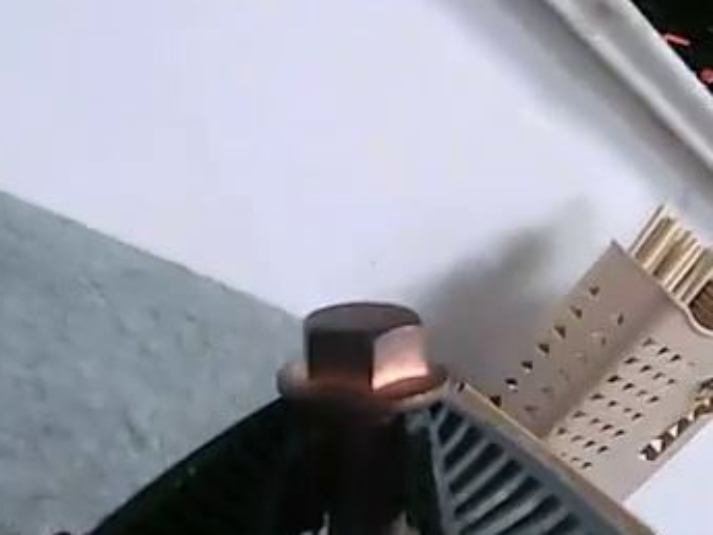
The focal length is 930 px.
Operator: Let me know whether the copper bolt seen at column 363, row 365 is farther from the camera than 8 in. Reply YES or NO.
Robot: NO
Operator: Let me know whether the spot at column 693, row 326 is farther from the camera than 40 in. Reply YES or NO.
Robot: NO
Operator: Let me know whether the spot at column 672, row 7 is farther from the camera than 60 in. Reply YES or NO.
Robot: NO
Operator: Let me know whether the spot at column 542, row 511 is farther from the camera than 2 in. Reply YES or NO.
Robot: YES
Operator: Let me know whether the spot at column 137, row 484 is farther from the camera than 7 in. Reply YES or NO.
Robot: YES
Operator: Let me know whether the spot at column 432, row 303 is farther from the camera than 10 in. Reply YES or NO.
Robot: YES
